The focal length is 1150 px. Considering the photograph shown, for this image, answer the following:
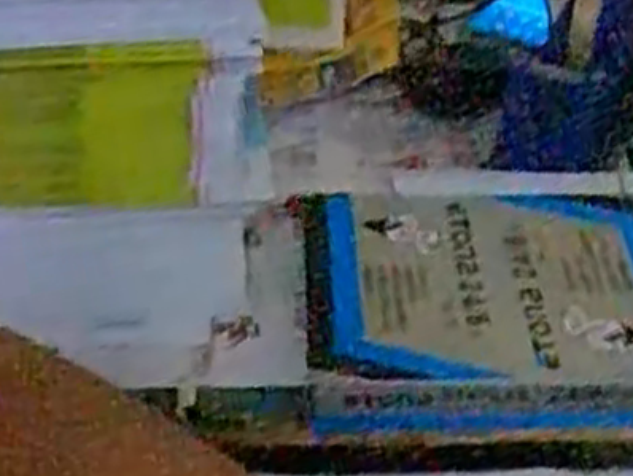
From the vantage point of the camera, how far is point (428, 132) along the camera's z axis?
30.48 inches

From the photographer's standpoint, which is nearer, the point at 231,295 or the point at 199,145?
the point at 199,145

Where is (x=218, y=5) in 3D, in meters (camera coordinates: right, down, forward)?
(-0.045, -0.106, 0.522)

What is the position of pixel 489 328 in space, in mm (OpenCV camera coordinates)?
(84, 44, 560)

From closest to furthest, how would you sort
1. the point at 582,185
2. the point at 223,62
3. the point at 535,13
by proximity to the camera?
the point at 223,62 → the point at 582,185 → the point at 535,13

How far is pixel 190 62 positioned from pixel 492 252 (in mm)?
196

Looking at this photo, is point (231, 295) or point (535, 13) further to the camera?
point (535, 13)

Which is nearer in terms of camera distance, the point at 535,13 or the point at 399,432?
the point at 399,432

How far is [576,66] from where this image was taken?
2.467 ft

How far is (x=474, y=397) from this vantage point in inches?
21.12

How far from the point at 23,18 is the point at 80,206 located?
101mm

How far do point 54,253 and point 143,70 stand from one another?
0.375 ft

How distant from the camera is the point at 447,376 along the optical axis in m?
0.53

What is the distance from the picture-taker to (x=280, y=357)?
1.930ft

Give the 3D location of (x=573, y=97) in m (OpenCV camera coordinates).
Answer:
(0.168, -0.091, 0.744)

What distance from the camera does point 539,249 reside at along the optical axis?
60.8 cm

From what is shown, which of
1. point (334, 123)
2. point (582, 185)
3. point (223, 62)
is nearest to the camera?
point (223, 62)

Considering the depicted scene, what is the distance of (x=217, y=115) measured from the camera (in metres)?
0.53

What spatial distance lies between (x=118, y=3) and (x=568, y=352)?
263 mm

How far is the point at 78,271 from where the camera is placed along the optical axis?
575 mm

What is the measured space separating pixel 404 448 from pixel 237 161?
0.526 feet

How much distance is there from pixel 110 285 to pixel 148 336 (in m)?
0.04

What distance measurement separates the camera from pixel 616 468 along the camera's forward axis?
1.897ft
